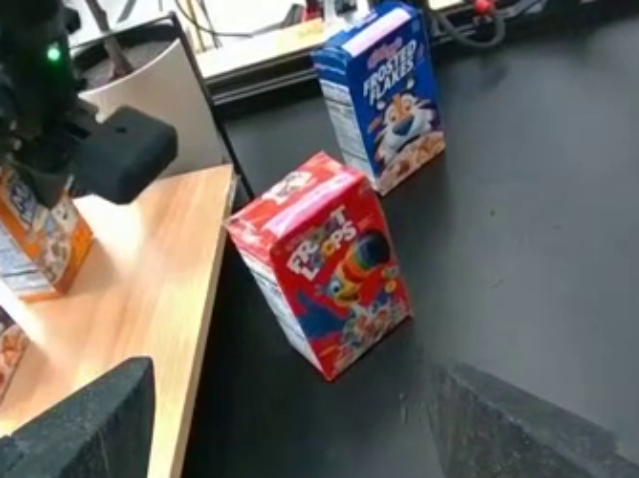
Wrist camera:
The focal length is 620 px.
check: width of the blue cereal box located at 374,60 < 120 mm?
yes

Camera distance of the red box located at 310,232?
328 mm

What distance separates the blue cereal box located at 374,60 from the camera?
427 mm

